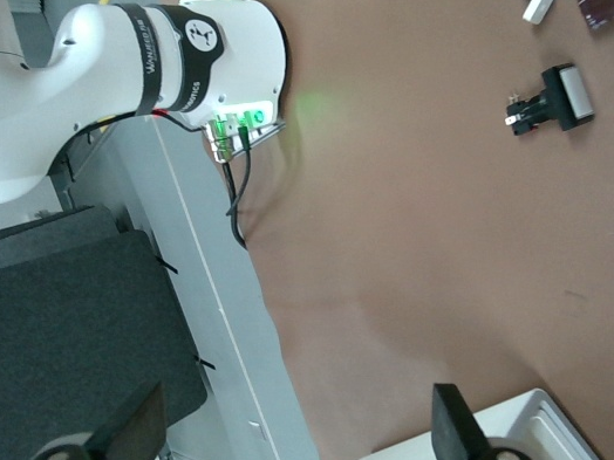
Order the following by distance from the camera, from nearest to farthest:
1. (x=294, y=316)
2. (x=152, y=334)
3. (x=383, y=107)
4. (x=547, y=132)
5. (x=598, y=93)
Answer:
(x=598, y=93) → (x=547, y=132) → (x=383, y=107) → (x=294, y=316) → (x=152, y=334)

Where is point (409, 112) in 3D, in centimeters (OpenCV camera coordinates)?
(11.1, -12.6, 48.6)

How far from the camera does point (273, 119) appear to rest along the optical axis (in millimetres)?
630

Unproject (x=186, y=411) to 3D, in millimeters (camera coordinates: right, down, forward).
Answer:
(-745, 1128, 2827)

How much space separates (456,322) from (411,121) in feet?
0.768

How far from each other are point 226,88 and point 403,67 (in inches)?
8.55

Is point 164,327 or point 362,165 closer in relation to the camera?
point 362,165

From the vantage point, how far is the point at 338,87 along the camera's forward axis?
0.548 m

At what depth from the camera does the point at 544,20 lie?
0.369 meters

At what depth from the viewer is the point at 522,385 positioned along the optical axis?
0.476 m

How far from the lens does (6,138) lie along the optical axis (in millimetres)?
405

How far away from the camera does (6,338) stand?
2373 millimetres

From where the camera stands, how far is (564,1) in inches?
13.97

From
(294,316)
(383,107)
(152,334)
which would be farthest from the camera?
(152,334)

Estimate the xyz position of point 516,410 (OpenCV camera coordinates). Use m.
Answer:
(0.204, 0.176, 0.430)

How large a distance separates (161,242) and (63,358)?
83.0 centimetres

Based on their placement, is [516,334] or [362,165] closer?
[516,334]

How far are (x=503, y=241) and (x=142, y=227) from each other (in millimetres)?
2847

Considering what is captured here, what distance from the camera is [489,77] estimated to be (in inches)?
16.32

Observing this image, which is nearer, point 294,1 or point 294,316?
point 294,1

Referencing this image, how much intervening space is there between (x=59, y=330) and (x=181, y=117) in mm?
2344

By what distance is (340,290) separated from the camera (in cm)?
64.6

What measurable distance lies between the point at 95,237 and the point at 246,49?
9.509 feet
